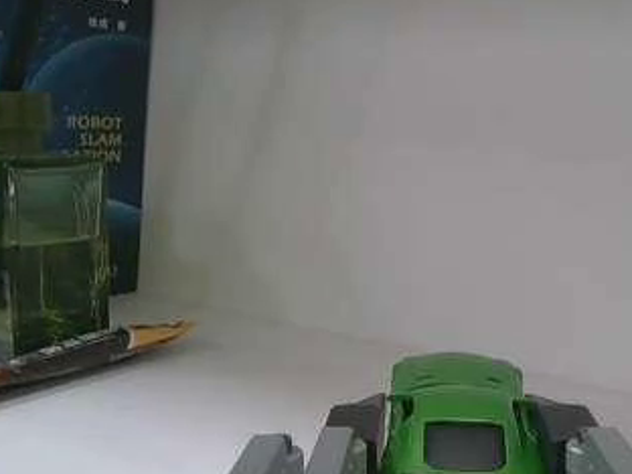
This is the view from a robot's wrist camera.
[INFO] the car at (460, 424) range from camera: 18 centimetres.
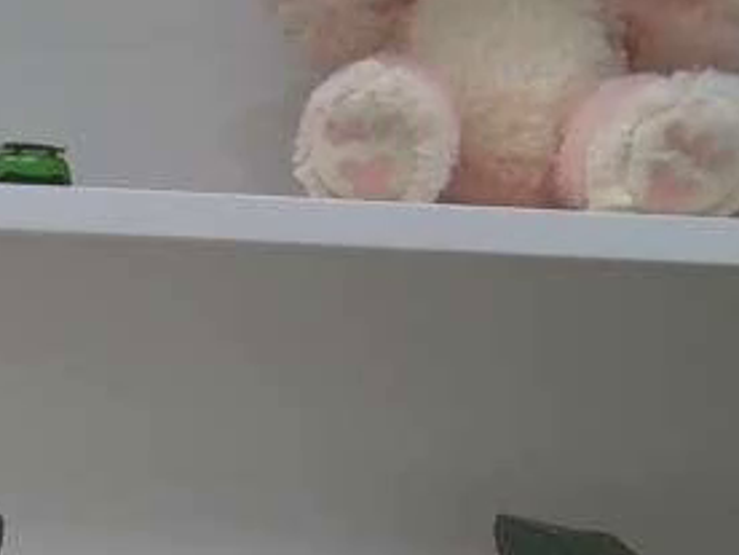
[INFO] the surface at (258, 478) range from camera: 65 centimetres.
